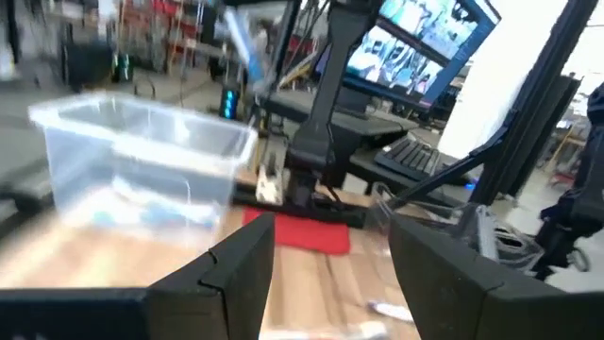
Weighing the point at [199, 43] against the point at [341, 236] for camera distance, the nearer is the point at [341, 236].
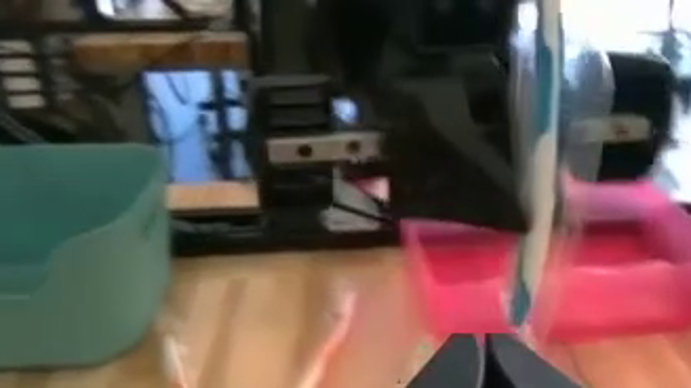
Weighing the point at [407, 108] against the point at [666, 197] for camera distance, the nearer is the point at [407, 108].
